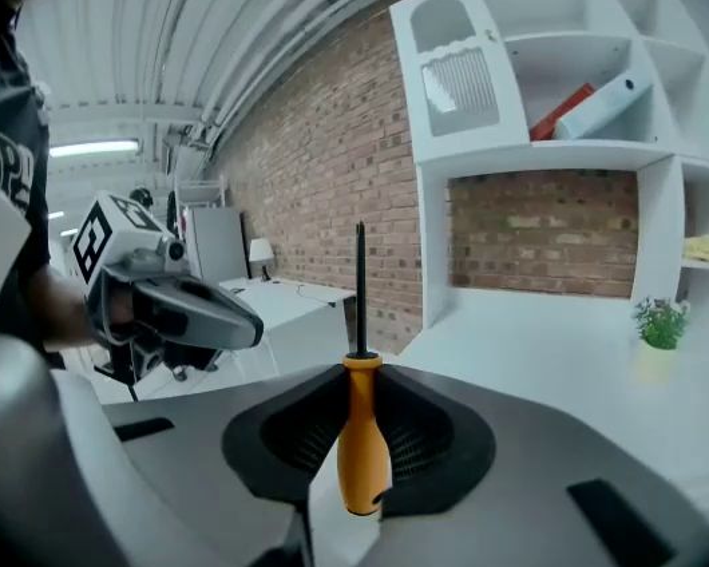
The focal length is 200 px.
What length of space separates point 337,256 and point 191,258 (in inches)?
68.57

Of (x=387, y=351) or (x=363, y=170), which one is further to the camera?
(x=387, y=351)

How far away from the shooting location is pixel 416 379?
0.291ft

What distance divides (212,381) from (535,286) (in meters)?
2.261

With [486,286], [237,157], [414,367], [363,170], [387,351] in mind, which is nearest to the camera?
[414,367]

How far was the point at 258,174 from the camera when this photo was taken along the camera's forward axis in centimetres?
167.4

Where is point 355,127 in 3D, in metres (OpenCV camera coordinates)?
(-0.004, -0.847, 0.922)

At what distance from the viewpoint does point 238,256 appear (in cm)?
205.1

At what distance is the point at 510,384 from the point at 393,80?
1.272 meters

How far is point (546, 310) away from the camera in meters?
0.515

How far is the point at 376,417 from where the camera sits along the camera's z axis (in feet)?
0.349

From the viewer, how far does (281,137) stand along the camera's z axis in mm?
1341

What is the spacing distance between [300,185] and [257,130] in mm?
997

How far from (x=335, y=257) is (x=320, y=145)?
2.399 ft

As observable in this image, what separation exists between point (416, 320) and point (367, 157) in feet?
2.901

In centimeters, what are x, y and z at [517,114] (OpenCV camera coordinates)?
(37.2, -38.4, 29.0)

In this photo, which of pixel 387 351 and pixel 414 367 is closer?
pixel 414 367

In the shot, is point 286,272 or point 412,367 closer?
point 412,367

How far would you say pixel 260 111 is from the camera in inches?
58.24

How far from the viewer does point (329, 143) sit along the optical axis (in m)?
1.059

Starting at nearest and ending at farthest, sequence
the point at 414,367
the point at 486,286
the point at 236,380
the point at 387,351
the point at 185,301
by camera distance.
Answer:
the point at 185,301 < the point at 414,367 < the point at 486,286 < the point at 387,351 < the point at 236,380

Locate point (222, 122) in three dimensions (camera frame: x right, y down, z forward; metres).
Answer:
(-1.513, -1.773, 1.647)

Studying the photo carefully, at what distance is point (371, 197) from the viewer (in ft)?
3.222
